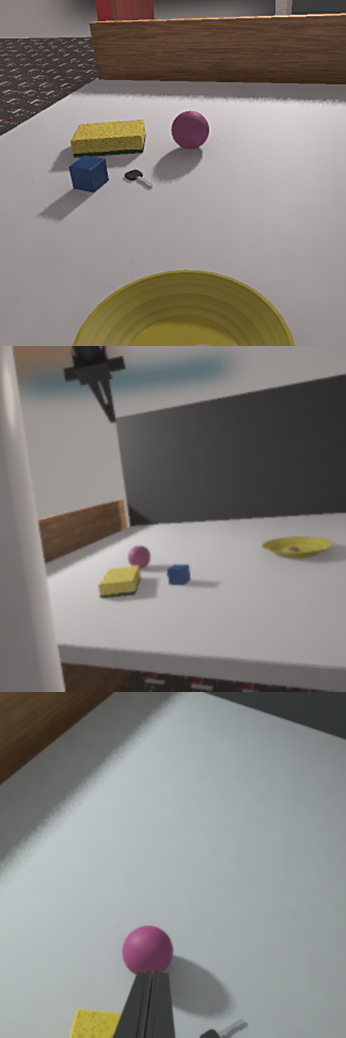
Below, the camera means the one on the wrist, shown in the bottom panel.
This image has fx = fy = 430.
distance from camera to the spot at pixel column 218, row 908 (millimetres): 568
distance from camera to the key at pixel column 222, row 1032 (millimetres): 459
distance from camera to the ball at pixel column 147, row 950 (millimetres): 458
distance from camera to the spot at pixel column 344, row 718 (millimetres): 848
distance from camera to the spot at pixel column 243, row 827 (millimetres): 674
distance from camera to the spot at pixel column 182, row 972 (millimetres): 504
